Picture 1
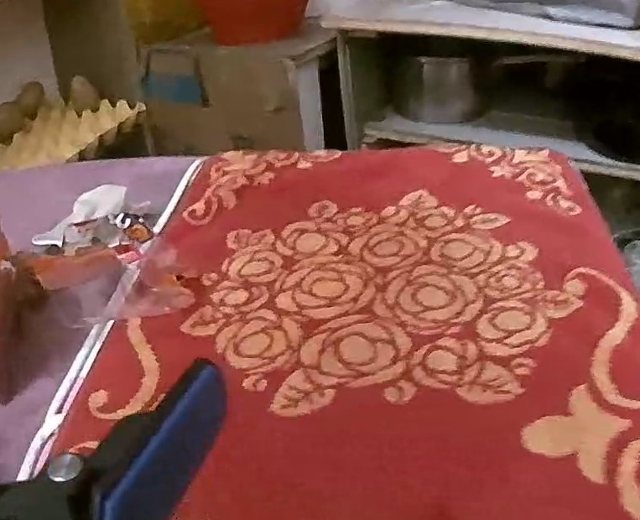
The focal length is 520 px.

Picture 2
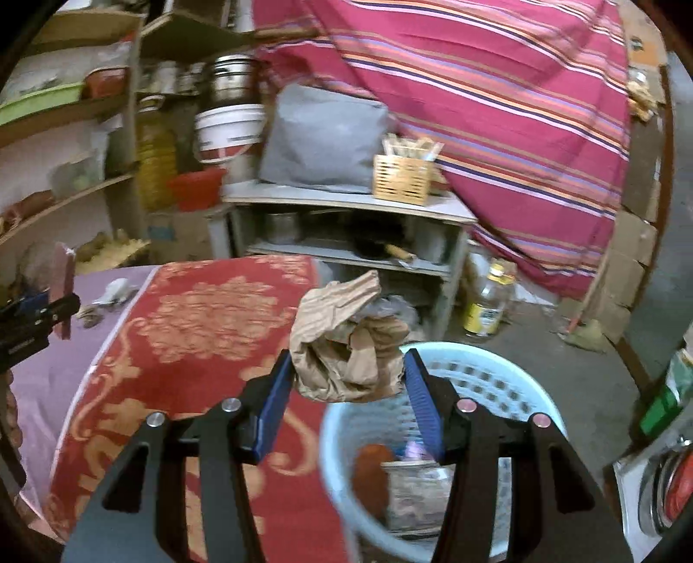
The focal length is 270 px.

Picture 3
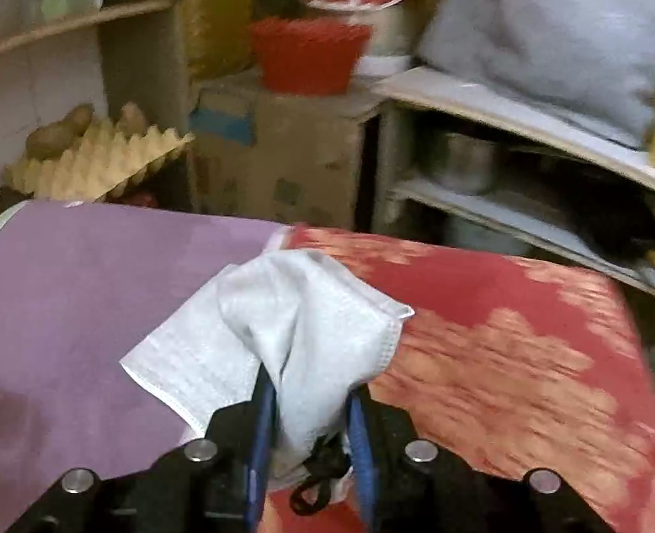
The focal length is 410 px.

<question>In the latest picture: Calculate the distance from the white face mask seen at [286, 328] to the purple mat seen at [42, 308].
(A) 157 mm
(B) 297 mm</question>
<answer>B</answer>
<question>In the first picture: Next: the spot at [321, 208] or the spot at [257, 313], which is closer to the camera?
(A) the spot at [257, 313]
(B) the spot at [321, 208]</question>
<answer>A</answer>
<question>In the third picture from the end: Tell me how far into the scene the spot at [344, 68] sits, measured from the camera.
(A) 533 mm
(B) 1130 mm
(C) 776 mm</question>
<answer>C</answer>
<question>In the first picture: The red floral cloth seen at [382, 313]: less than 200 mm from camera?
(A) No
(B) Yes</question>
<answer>A</answer>
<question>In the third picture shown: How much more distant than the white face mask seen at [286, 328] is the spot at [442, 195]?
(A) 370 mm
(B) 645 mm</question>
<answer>B</answer>
